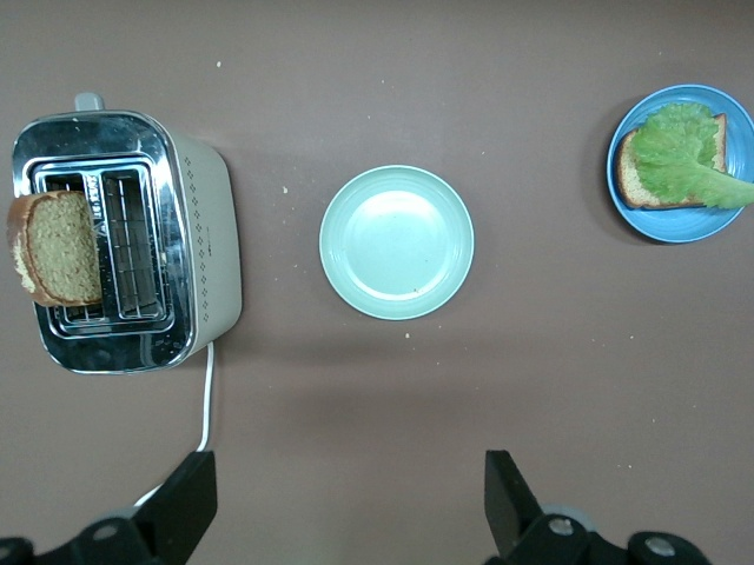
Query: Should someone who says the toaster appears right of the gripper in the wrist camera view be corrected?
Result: Yes.
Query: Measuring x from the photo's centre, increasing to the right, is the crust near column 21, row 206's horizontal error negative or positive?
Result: Negative.
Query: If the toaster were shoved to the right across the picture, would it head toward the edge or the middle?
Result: The middle.
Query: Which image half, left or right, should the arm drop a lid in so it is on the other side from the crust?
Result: Right.
